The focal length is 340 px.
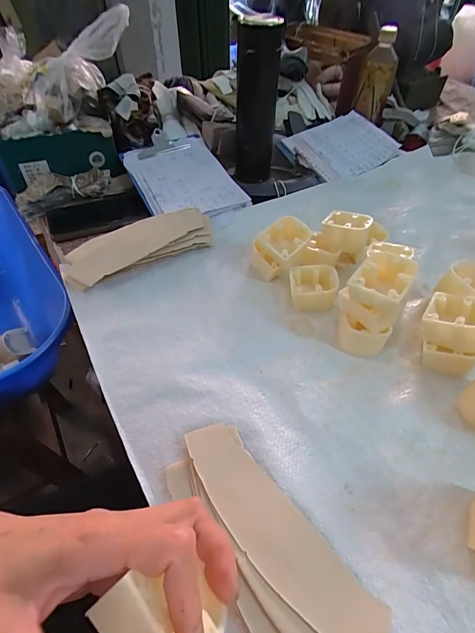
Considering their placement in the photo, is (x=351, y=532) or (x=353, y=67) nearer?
(x=351, y=532)

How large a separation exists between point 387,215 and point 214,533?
531 millimetres

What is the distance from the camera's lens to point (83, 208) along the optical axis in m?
0.558

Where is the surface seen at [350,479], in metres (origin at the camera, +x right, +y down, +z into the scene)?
(0.095, 0.138, 0.290)

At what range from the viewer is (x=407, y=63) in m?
0.818

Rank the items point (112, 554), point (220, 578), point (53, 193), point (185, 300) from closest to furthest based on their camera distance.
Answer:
1. point (112, 554)
2. point (220, 578)
3. point (185, 300)
4. point (53, 193)

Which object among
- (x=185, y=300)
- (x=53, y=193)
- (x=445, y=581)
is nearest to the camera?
(x=445, y=581)

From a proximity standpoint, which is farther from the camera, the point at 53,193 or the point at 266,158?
the point at 266,158

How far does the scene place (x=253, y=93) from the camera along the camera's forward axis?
561mm

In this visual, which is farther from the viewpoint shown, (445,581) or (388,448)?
(388,448)

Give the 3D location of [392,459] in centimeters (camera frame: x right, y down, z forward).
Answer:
(13.5, 12.5, 30.0)

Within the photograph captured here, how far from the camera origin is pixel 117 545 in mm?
146

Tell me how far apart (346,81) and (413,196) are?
33.5cm

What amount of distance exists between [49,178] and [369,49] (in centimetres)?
67.2

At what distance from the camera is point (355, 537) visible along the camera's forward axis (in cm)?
25.9

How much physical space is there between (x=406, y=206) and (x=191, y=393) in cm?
48.7

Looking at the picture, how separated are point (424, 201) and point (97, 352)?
57.4 cm

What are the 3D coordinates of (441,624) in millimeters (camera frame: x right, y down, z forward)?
(137, 206, 229)

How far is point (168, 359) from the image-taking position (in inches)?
14.20

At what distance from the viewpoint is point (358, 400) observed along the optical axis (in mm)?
336

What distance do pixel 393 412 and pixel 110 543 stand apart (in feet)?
0.896

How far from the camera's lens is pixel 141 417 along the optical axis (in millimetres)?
321

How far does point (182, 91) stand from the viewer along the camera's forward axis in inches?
24.86
